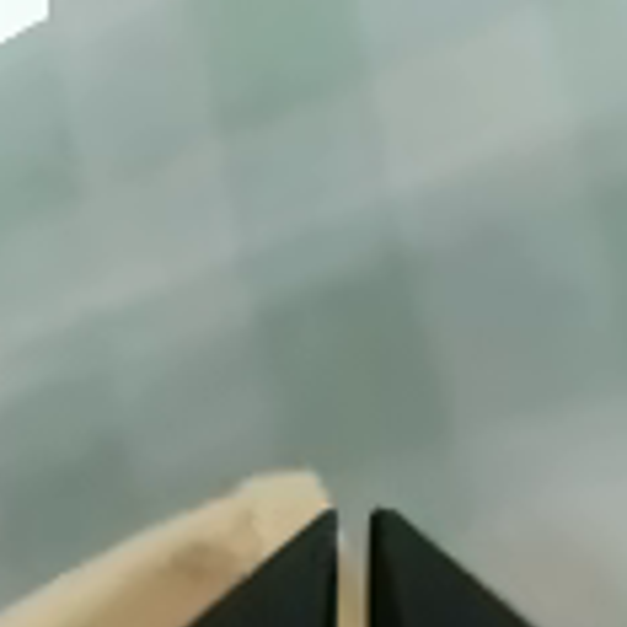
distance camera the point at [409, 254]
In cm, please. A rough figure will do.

It's roughly 24 cm from the lens.

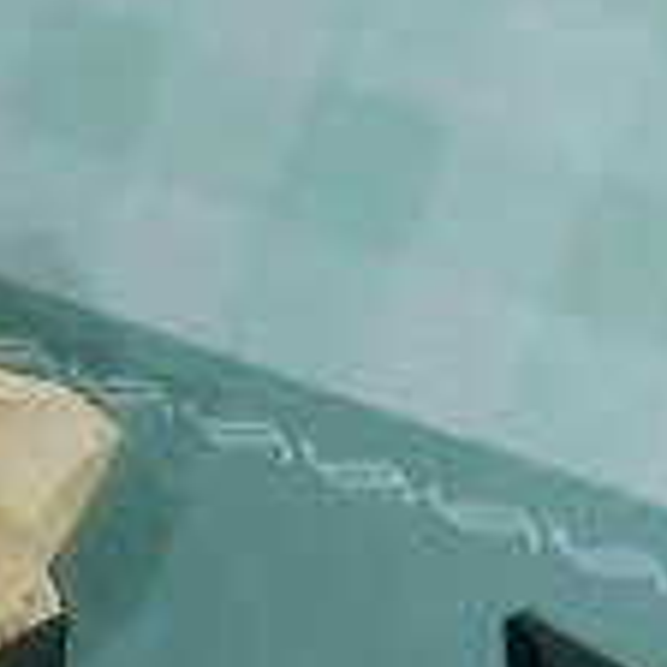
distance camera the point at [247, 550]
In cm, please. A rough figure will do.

It's roughly 37 cm from the lens.

